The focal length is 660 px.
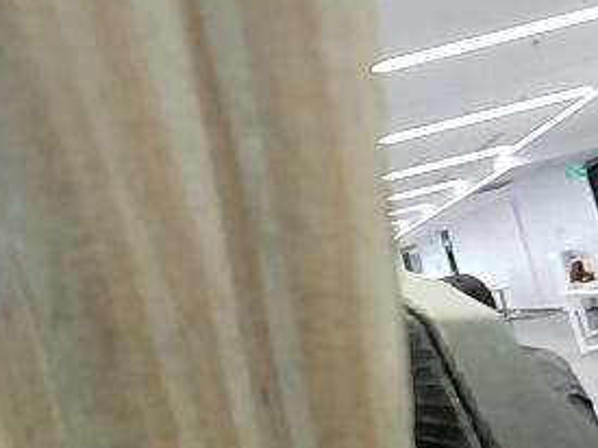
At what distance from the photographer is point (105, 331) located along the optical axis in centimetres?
5.8

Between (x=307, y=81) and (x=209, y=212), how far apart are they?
0.046ft

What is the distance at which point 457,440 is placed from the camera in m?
0.06

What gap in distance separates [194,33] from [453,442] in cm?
4.2

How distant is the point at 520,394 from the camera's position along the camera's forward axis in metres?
0.06

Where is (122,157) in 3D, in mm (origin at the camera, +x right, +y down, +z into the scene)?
(-15, -6, 56)

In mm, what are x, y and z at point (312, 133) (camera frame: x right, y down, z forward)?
(1, -8, 59)

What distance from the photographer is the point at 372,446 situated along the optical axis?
0.205 feet

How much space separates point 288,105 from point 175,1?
0.044 feet

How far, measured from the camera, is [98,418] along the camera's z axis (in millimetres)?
59

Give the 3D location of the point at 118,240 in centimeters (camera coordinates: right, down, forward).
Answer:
(-1.6, 0.1, 5.7)

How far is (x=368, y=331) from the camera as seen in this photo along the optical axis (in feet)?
0.20

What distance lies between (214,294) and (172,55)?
0.02 meters

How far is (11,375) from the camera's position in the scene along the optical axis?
0.06 m

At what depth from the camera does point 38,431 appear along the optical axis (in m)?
0.06

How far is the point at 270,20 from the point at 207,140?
0.01 meters

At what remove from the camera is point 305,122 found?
5.9 cm
